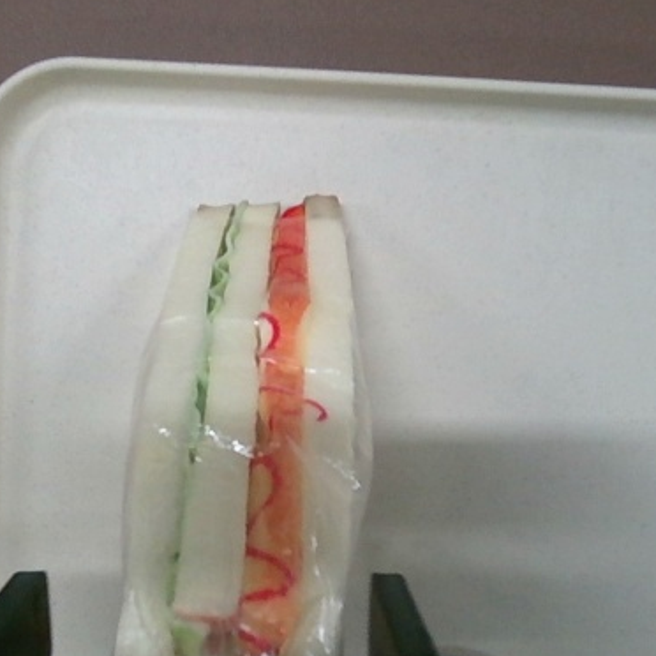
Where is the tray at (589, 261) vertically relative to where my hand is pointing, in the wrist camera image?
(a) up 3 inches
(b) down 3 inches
a

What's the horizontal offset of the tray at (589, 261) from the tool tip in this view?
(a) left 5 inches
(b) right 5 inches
b

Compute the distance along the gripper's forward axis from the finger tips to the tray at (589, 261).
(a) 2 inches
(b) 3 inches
b

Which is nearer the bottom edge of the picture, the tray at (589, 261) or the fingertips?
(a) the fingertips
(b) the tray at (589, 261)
a

